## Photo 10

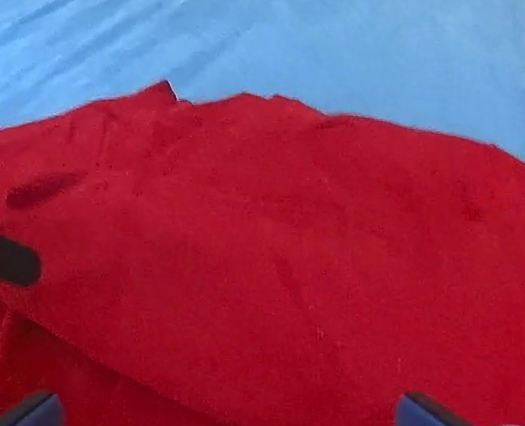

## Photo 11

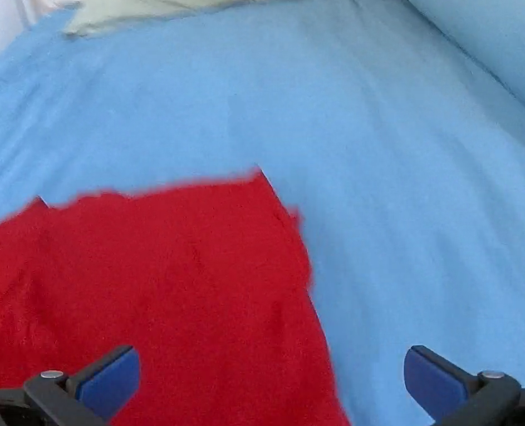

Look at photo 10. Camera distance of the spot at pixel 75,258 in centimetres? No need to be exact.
Close to 25 cm.
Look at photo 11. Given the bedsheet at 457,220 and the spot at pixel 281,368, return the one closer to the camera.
I'd say the spot at pixel 281,368.
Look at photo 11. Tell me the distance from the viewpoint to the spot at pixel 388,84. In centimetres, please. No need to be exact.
Roughly 54 cm from the viewpoint.
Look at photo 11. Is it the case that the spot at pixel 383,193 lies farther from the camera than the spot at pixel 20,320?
yes
